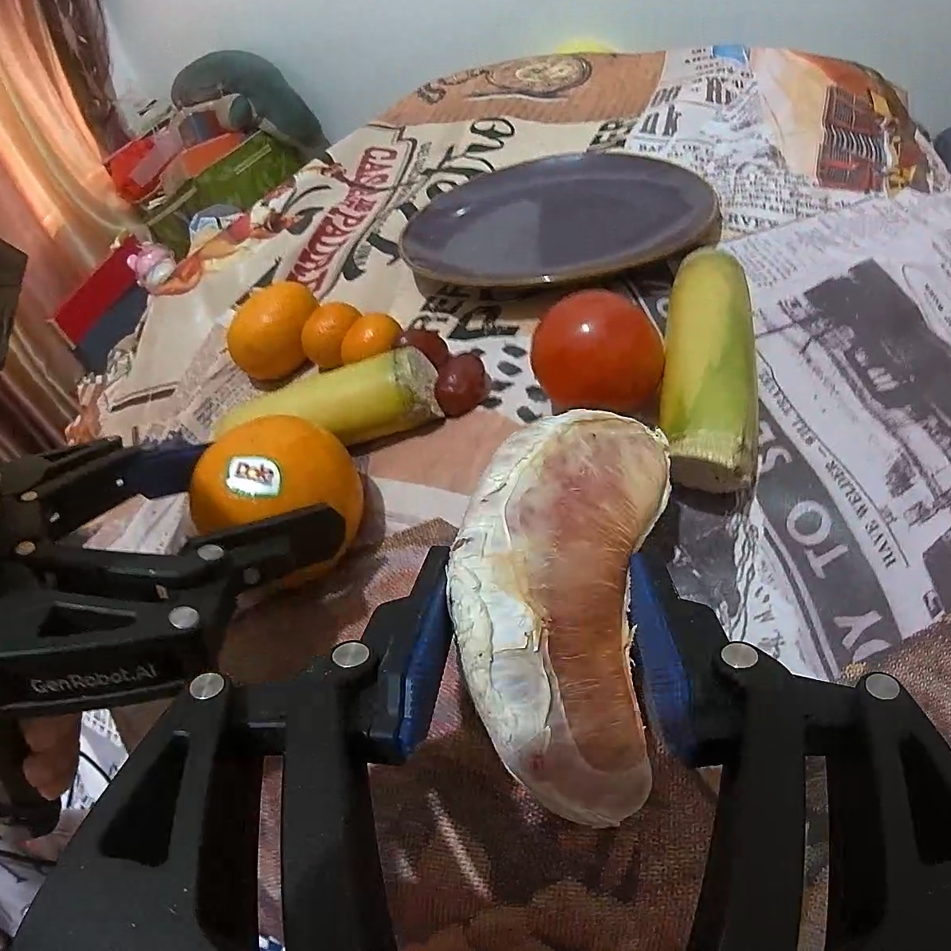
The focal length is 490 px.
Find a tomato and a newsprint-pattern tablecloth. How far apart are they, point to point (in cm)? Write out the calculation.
Tomato: at (599, 363), depth ≈ 16.5 cm
Newsprint-pattern tablecloth: at (913, 362), depth ≈ 17.1 cm
Gap in the image plane ≈ 14.6 cm
Depth gap = 17.1 - 16.5 = 0.6 cm
Distance = √(gap in the image plane² + depth gap²) = √(14.6² + 0.6²) = 14.6 cm
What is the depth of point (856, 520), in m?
0.140
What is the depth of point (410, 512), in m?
0.175
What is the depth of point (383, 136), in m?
0.462
